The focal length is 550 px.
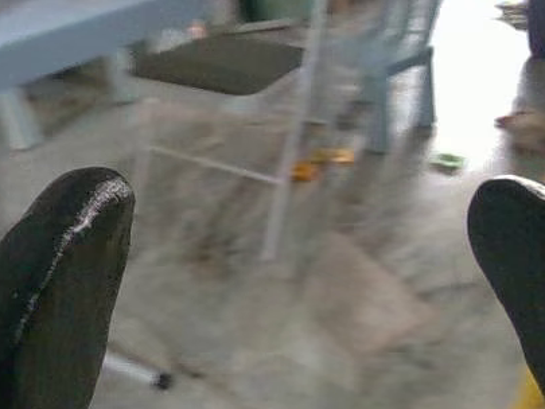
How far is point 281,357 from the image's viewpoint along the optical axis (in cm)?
106.3

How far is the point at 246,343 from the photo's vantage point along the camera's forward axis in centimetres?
109.0

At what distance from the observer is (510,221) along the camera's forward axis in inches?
3.60

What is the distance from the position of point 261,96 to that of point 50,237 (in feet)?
3.436

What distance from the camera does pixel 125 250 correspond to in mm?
106

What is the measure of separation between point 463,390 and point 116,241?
1027 mm

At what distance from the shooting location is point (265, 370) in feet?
3.408

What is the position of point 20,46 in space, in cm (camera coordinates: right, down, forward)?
(-22.7, -14.3, 48.4)

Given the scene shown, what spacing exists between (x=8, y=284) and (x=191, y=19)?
24.98 inches

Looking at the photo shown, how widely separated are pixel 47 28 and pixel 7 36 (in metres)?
0.037

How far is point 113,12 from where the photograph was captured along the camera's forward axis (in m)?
0.555

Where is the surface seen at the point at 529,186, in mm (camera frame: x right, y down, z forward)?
(43, -3, 91)

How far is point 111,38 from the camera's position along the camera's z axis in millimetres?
564

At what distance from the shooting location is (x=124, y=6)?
56.4cm

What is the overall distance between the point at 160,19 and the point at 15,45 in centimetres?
17.9

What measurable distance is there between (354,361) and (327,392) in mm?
86

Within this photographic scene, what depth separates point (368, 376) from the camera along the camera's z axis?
1029 mm

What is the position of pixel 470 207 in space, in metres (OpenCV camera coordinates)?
(0.038, 0.001, 0.106)
